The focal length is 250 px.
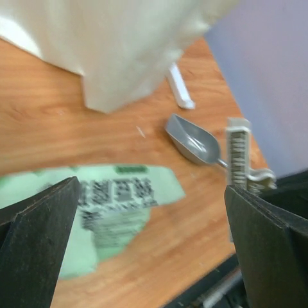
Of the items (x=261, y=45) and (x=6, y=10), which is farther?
(x=261, y=45)

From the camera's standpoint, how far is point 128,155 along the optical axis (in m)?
0.47

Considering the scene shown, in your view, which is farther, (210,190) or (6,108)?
(210,190)

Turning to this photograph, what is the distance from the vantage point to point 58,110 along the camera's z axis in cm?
42.4

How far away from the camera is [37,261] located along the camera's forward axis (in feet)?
0.32

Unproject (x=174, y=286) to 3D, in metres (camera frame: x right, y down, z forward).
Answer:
(0.035, 0.221, 0.414)

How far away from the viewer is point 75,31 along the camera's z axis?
0.39 metres

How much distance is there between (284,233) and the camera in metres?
0.08

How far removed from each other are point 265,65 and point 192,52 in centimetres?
21.7

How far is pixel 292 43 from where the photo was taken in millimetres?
661

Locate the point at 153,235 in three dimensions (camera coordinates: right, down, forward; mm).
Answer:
(-1, 141, 429)

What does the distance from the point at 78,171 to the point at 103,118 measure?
22.3cm

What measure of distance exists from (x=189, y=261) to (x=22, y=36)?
48.5cm

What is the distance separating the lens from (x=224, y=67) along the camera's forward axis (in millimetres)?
826

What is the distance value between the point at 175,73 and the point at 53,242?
0.56 metres

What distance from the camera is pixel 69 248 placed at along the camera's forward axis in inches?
9.56

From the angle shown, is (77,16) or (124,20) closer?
(124,20)
